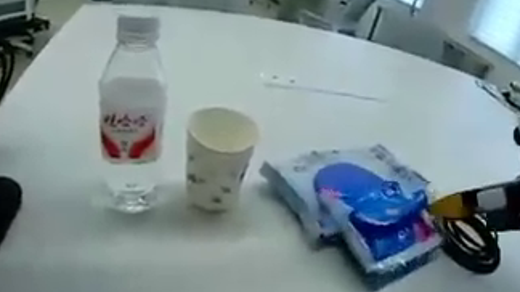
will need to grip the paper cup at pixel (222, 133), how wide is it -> 5.2 cm
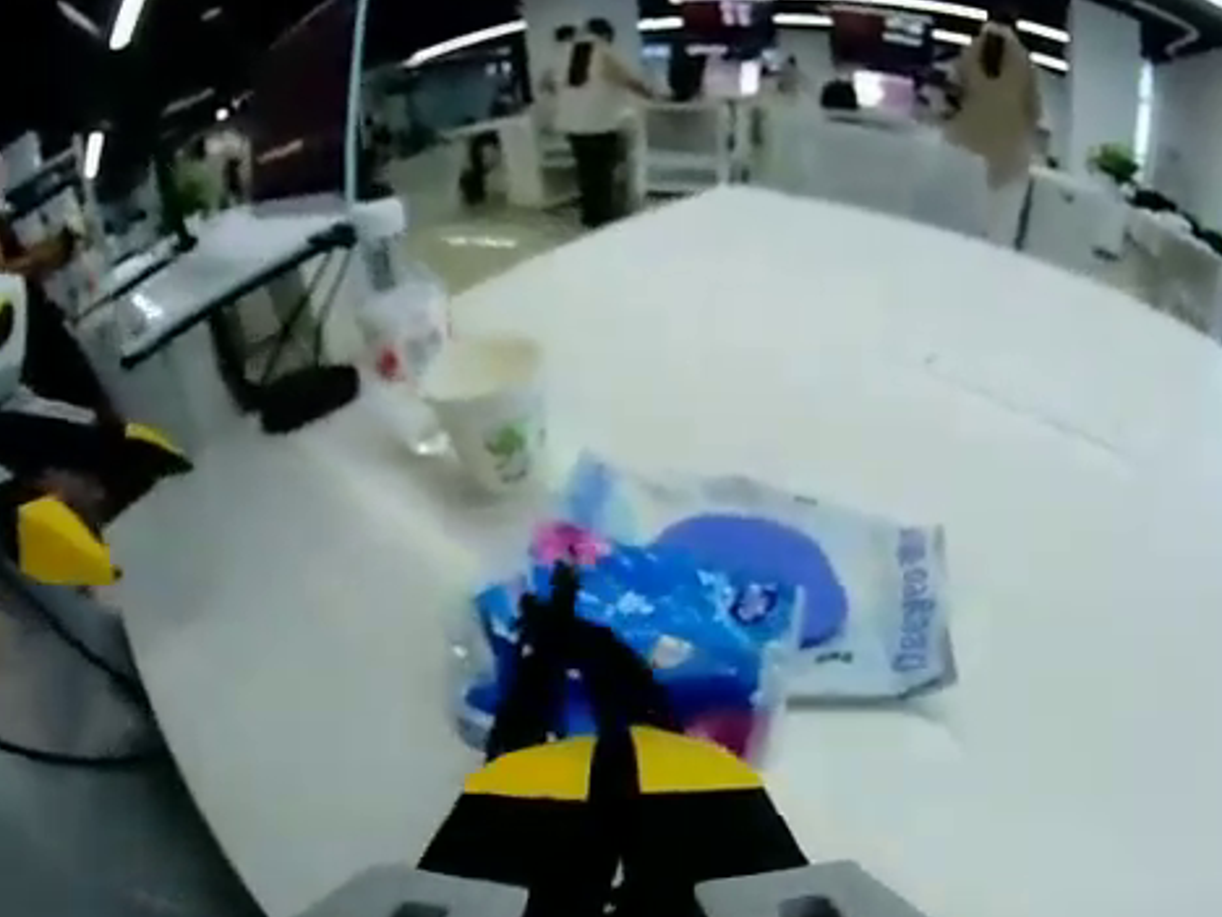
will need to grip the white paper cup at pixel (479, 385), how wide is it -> 6.0 cm
